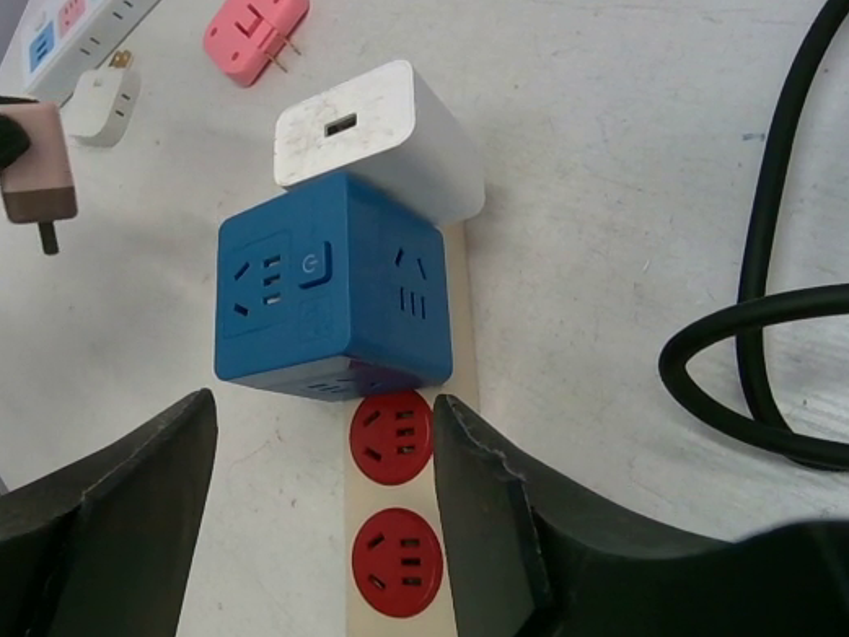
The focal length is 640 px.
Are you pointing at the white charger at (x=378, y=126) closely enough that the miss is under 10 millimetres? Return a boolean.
false
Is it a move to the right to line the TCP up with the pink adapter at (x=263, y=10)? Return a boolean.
false
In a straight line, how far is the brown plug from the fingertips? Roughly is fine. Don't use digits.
one hundred sixty-six millimetres
